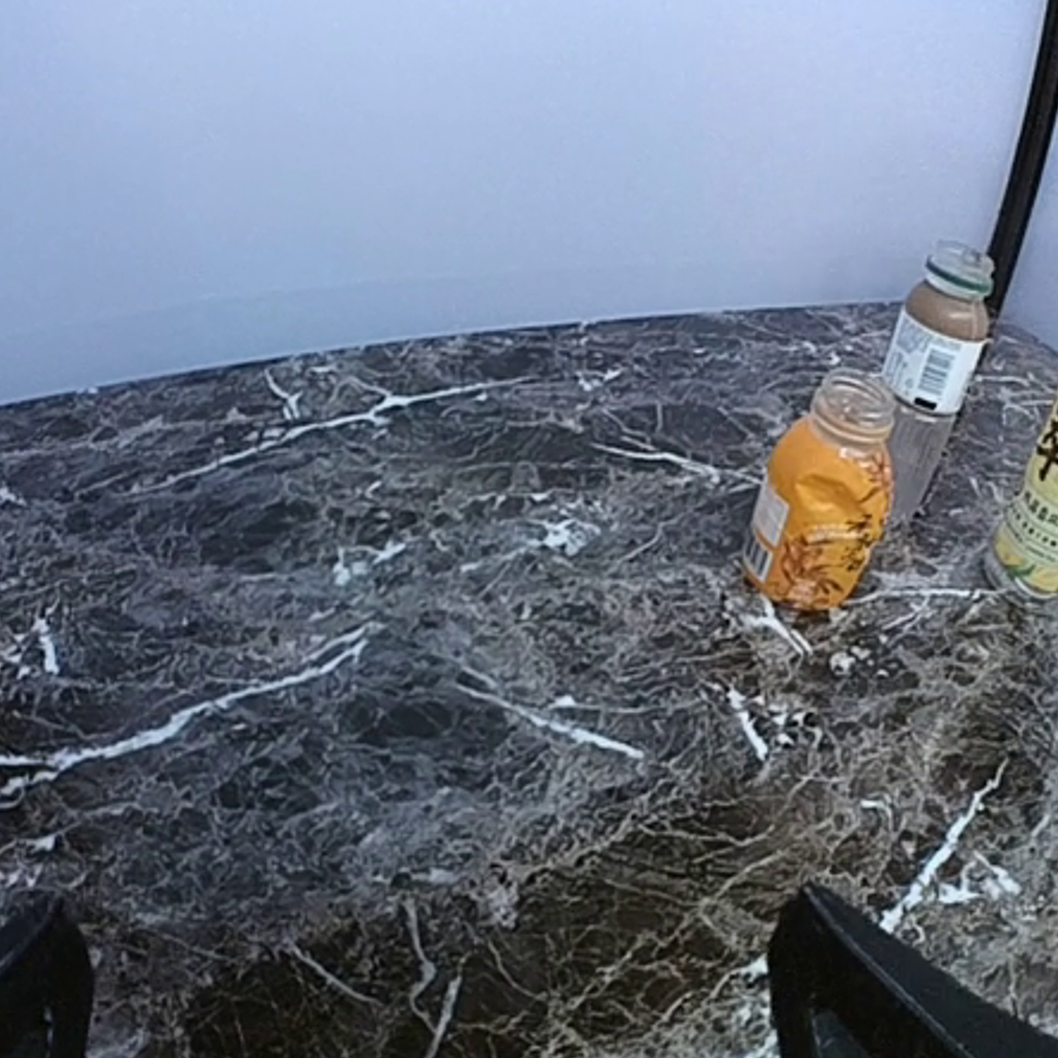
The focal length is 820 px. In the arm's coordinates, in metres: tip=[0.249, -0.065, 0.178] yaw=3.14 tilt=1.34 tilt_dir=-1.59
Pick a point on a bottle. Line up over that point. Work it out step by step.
Bottle: pixel (828, 487)
Where the gripper would land: below the image
Offset right in the image ≈ 0.192 m
Offset up in the image ≈ 0.239 m
Image right, in the arm's axes = (cos(yaw), sin(yaw)) = (cos(3.14), sin(3.14)) = (-1.000, 0.002)
Image up, in the arm's axes = (-sin(yaw), cos(yaw)) = (-0.002, -1.000)
Move = offset right × image right + offset up × image up = 0.192 × (-1.000, 0.002) + 0.239 × (-0.002, -1.000) = (-0.192, -0.239) m
Target = tip + move = (0.249, -0.065) + (-0.192, -0.239) = (0.057, -0.304) m
Distance to move = √((-0.192)² + (-0.239)²) = 0.307 m
Lined up already (within 0.02 m)? 0.307 ≥ 0.02, so no
